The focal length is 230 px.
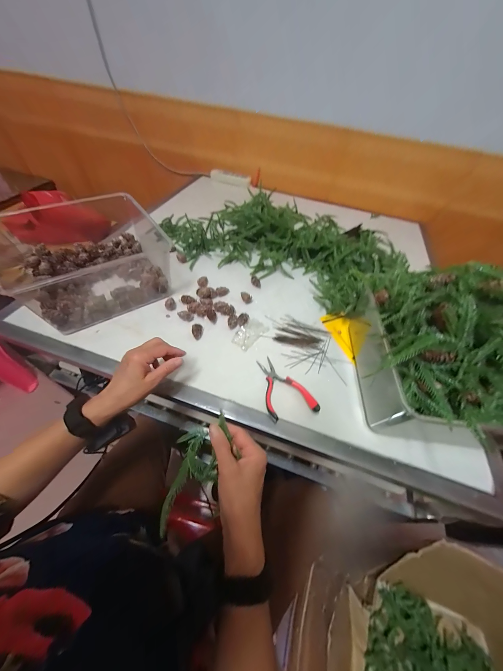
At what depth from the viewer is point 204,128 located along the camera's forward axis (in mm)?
980

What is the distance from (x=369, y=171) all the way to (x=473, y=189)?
37.8 cm

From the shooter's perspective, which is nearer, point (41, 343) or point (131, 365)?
point (131, 365)

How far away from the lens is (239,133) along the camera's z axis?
971 mm

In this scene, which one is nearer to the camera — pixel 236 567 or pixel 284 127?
pixel 236 567

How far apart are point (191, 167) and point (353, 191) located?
0.853m

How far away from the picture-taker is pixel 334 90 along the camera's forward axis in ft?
2.460

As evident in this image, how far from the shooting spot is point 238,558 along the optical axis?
23.7cm

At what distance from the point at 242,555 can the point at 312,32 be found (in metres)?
1.009

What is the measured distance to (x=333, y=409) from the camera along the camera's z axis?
439 millimetres

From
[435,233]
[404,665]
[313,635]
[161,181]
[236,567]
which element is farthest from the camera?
[161,181]

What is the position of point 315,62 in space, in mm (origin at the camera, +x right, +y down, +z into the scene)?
(178, -756, 630)

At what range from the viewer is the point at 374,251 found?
0.652 metres

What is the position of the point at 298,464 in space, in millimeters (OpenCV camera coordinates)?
(118, 323, 573)

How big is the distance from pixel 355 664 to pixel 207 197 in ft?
4.842

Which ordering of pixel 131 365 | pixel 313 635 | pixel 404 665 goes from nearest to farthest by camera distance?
1. pixel 131 365
2. pixel 313 635
3. pixel 404 665

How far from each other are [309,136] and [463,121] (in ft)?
2.031

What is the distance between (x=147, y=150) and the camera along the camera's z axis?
1170 mm

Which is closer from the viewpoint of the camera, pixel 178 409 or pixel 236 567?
pixel 236 567

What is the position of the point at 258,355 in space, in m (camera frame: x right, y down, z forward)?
(0.015, 0.044, 0.499)

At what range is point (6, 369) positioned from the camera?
40.31 inches

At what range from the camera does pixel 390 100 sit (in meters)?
0.834

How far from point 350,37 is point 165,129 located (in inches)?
31.03
